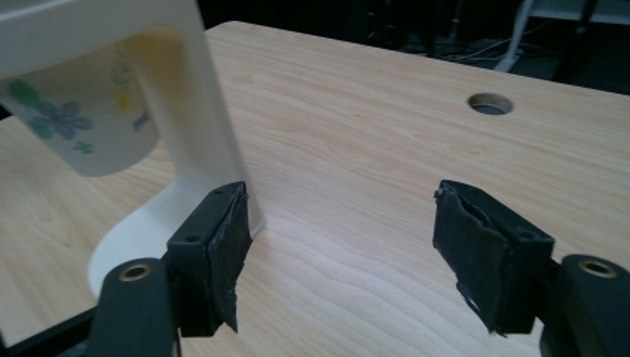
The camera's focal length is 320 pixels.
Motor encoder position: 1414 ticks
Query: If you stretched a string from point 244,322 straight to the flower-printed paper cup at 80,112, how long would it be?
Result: Around 15.7 centimeters.
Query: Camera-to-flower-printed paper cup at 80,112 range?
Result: The flower-printed paper cup at 80,112 sits about 15.6 centimeters away.
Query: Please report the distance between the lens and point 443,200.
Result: Looks like 9.5 centimeters.
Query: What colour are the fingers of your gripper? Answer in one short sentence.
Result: My gripper fingers are black.
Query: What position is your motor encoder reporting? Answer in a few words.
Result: 1414 ticks
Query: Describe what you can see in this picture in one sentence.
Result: Two gripper fingers are held apart over a light wood-grain table, with a white stand holding a flower-patterned cup on the left and a round hole in the tabletop near the back.
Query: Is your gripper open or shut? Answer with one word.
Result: Open
